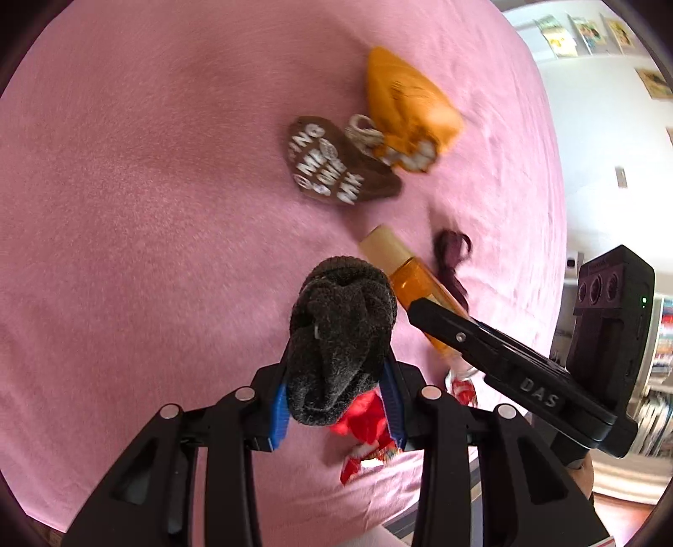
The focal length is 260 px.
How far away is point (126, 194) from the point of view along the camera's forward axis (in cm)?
11.6

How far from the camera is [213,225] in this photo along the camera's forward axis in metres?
0.15

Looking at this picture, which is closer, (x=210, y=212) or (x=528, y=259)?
(x=210, y=212)

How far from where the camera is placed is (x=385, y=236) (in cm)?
18.5

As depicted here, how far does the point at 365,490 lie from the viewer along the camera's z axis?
23.5 centimetres

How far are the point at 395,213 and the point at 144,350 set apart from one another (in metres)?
0.23

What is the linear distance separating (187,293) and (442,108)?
0.29m

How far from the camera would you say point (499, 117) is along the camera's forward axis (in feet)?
1.11

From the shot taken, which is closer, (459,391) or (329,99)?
(329,99)

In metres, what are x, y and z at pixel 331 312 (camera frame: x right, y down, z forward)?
(-0.002, 0.012, 0.098)

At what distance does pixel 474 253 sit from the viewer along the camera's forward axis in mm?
295

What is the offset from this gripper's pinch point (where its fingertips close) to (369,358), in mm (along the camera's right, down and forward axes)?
(12, -5, -35)

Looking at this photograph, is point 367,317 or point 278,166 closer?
point 367,317

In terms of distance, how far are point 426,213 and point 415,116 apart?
0.323 feet

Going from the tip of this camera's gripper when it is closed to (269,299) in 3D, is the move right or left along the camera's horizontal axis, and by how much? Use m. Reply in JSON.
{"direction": "left", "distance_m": 0.047}

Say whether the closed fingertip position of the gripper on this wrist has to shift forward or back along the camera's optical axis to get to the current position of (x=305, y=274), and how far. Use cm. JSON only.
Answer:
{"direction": "forward", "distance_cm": 5.5}

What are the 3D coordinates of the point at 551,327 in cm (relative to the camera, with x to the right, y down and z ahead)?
(68.7, 14.9, 61.3)

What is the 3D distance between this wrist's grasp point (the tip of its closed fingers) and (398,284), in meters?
0.07

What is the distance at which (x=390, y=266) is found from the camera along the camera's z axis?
178 mm

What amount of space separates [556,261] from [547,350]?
0.29 metres

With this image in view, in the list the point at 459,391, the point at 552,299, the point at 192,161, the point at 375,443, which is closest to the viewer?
the point at 192,161

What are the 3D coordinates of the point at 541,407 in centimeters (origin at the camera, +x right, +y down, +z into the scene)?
(9.1, 5.6, 7.8)

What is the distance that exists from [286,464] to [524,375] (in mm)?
201

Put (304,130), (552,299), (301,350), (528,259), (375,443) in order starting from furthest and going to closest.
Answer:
1. (552,299)
2. (528,259)
3. (375,443)
4. (304,130)
5. (301,350)

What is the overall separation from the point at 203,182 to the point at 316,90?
0.400 feet

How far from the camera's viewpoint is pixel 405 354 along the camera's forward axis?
0.802 ft

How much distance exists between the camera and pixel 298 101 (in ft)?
0.55
